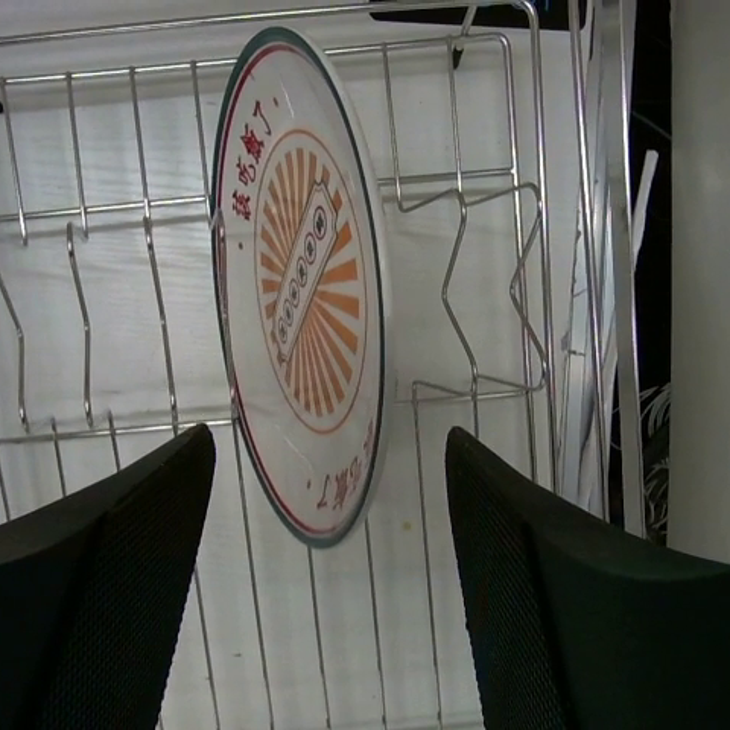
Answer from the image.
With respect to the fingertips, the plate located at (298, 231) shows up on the left side of the frame.
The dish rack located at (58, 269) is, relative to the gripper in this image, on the left.
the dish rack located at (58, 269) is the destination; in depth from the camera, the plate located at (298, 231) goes farther
